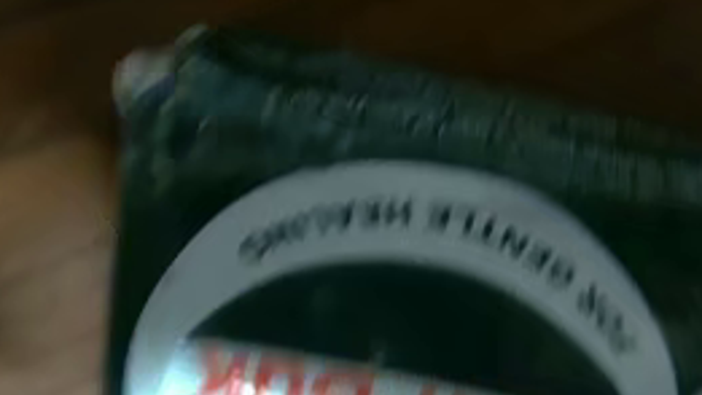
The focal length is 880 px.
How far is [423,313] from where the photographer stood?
0.271 feet

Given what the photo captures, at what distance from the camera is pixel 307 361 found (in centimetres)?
8.5

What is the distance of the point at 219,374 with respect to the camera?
0.282 ft

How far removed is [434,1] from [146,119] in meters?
0.04

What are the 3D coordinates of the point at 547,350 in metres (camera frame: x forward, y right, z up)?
(0.082, 0.019, -0.015)

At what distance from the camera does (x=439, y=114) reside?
0.263ft

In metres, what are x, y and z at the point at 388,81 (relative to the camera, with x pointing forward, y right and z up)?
(0.084, 0.004, 0.011)

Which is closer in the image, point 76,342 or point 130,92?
point 130,92

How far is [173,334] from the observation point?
86 mm

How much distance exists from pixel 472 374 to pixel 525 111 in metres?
0.03

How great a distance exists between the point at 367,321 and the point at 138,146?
0.088ft

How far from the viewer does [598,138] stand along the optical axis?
0.08 metres

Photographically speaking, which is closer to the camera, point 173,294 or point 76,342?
point 173,294

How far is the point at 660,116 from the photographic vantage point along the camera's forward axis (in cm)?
9.9

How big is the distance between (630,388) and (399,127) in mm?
33

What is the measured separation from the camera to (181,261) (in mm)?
84

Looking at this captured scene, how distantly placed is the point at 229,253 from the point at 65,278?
0.129 feet

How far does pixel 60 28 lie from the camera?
0.10 metres

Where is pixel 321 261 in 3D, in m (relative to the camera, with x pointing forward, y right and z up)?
(0.082, -0.003, -0.006)

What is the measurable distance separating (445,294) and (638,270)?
0.058 feet
